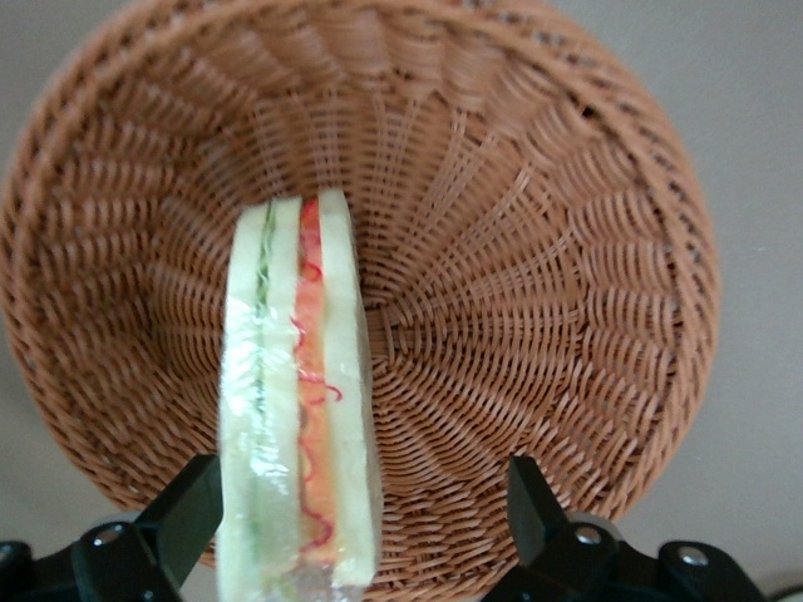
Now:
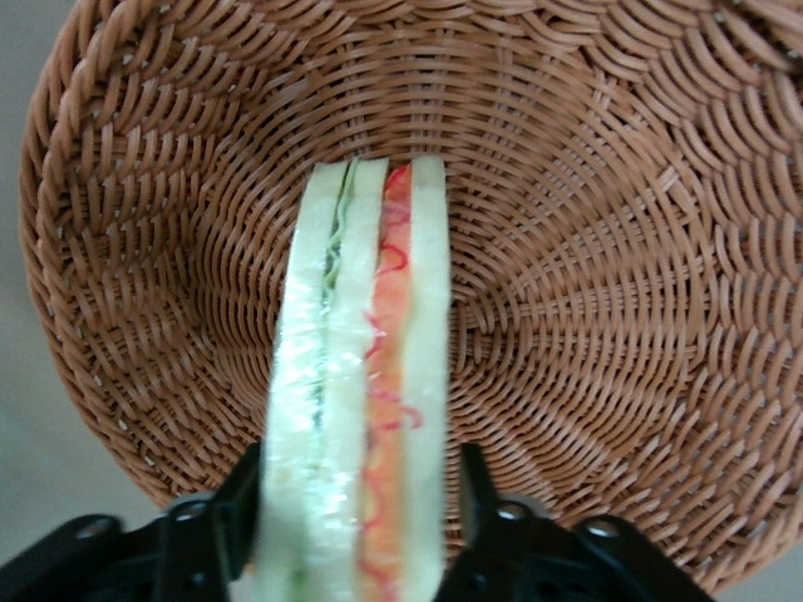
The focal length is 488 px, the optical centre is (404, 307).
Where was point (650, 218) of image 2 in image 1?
[516, 213]
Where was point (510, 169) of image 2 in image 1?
[399, 191]
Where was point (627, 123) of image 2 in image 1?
[482, 143]
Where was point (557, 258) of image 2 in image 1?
[451, 256]
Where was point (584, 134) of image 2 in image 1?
[451, 156]
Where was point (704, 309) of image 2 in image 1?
[575, 278]
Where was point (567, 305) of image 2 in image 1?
[468, 293]
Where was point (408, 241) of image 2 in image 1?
[320, 257]
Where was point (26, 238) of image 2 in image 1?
[5, 304]
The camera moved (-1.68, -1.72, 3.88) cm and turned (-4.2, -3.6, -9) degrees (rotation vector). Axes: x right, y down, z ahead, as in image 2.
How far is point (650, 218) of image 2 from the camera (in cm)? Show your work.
In image 1: (516, 213)
Lens distortion: small
Without the rotation = (516, 213) rotated by (4.2, 3.6, 9) degrees = (567, 195)
Disparity in x = 567 − 650 = -83 px
Pixels from centre = 567 − 404 = 163 px
Depth = (focal length × move right − pixels from centre × move ahead) ÷ disparity = (488 × (-1.68) − 163 × 3.88) ÷ (-83) = (-819.84 − 632.44) ÷ (-83) = -1452.28 ÷ (-83) = 17.5 cm
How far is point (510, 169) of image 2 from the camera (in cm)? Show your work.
In image 1: (399, 191)
Lens distortion: small
Without the rotation = (399, 191) rotated by (4.2, 3.6, 9) degrees = (451, 155)
Disparity in x = 451 − 510 = -59 px
Pixels from centre = 451 − 404 = 47 px
Depth = (focal length × move right − pixels from centre × move ahead) ÷ disparity = (488 × (-1.68) − 47 × 3.88) ÷ (-59) = (-819.84 − 182.36) ÷ (-59) = -1002.2 ÷ (-59) = 17.0 cm
